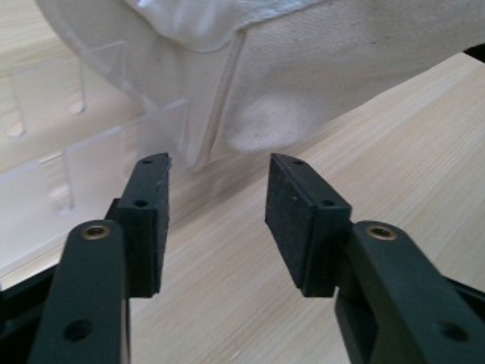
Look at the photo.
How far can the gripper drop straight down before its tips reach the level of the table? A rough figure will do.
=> To bring its tips level with the table, the hand must descend 9 centimetres.
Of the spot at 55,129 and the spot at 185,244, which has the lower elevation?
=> Of the spot at 55,129 and the spot at 185,244, the spot at 185,244 is lower.
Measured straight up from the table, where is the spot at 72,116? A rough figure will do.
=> Relative to the table, the height of the spot at 72,116 is 3 centimetres.
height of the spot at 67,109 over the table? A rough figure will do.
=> The spot at 67,109 is 4 centimetres above the table.
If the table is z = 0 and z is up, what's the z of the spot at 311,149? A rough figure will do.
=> The spot at 311,149 is 0 centimetres above the table.
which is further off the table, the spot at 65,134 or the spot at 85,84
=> Of the spot at 65,134 and the spot at 85,84, the spot at 85,84 is higher.
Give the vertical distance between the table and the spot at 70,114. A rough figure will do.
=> Relative to the table, the height of the spot at 70,114 is 3 centimetres.
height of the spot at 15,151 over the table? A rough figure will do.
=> Relative to the table, the height of the spot at 15,151 is 2 centimetres.
